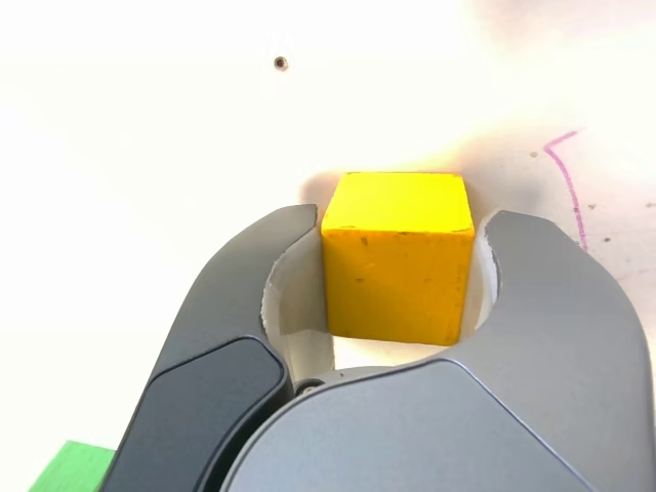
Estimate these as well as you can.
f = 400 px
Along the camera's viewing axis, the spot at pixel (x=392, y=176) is 5 inches out.
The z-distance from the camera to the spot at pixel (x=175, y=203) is 6 inches.
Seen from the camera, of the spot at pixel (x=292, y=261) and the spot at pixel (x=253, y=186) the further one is the spot at pixel (x=253, y=186).
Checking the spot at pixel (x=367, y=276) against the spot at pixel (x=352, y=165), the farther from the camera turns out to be the spot at pixel (x=352, y=165).
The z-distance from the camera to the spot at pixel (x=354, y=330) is 5 inches.
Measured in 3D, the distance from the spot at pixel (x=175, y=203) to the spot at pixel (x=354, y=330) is 3 inches.
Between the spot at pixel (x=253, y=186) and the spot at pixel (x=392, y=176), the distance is 2 inches.
